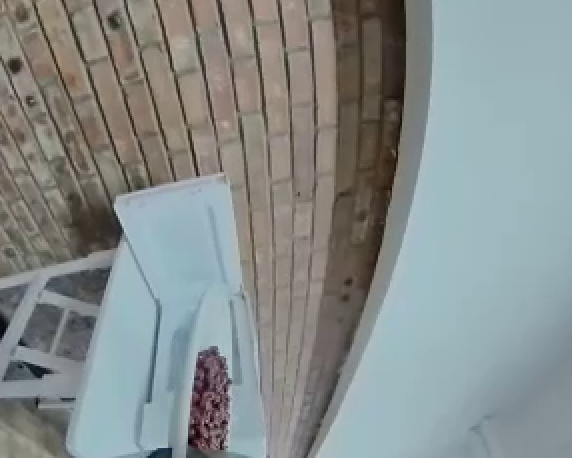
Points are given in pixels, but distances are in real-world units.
distance from the point at x=49, y=149 to the point at x=209, y=223 ... 0.43 metres
sensor-to-point at x=49, y=149 distance ... 0.58 metres
distance from camera to the point at x=351, y=97 ... 0.76 metres
depth reading for the point at x=209, y=223 ... 0.67 metres
true distance the point at x=33, y=423 to the point at x=87, y=385 ... 1.08 metres
the point at x=423, y=399 distance from the point at x=409, y=419 ... 0.27 metres
camera depth of the point at x=87, y=385 ... 0.32 metres
